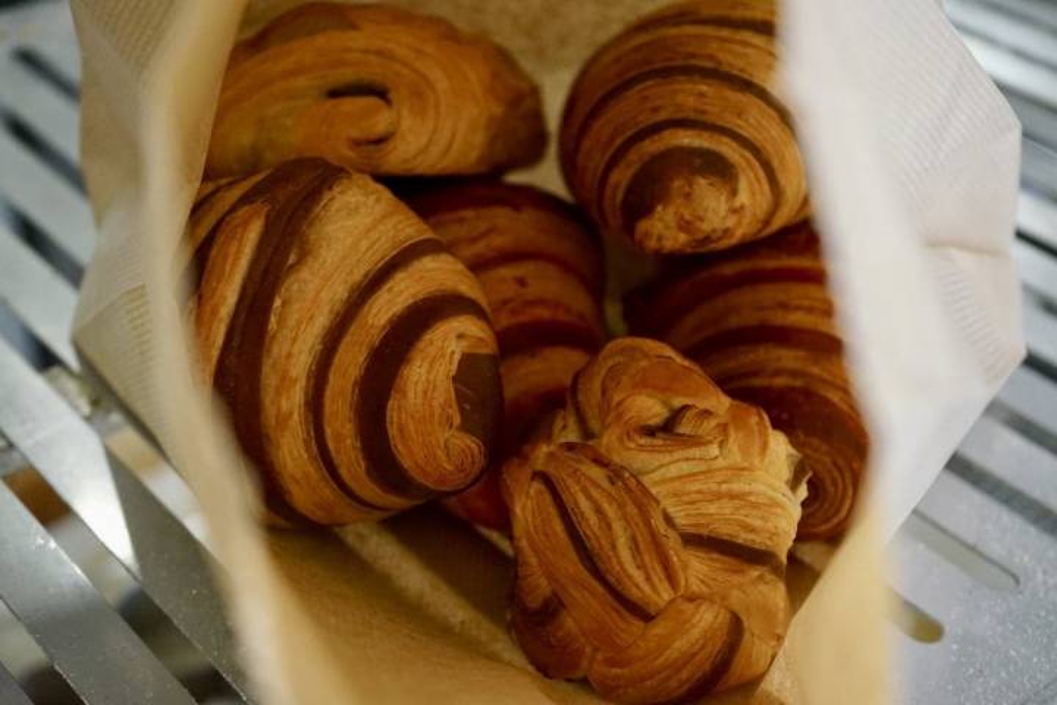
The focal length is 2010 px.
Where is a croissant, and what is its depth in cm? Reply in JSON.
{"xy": [341, 344], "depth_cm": 48.8}
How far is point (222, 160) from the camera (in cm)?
55.5
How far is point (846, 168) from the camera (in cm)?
46.4
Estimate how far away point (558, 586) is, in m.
0.483
